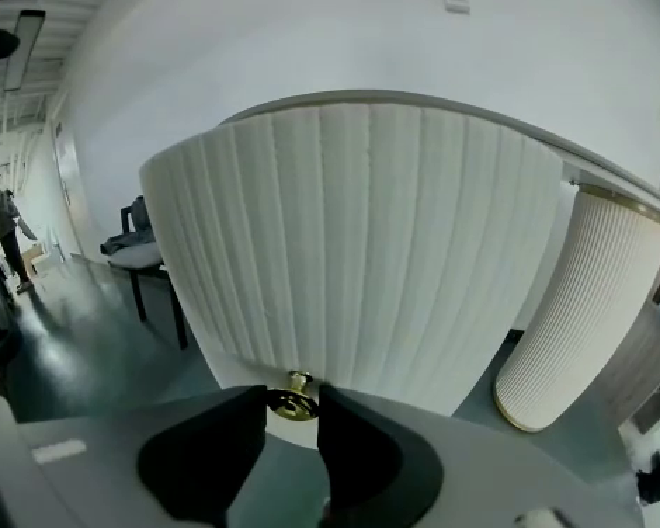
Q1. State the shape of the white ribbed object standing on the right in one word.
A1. Cylindrical

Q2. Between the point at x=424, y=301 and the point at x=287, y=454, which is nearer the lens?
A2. point at x=424, y=301

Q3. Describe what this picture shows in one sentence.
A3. A gripper with two black fingers is at a small brass-coloured fitting in front of a large white ribbed piece of furniture, in a white-walled room with a chair and a person in the background on the left.

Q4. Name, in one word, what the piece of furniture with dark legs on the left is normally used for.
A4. Sitting

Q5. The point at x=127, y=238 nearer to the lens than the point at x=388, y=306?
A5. no

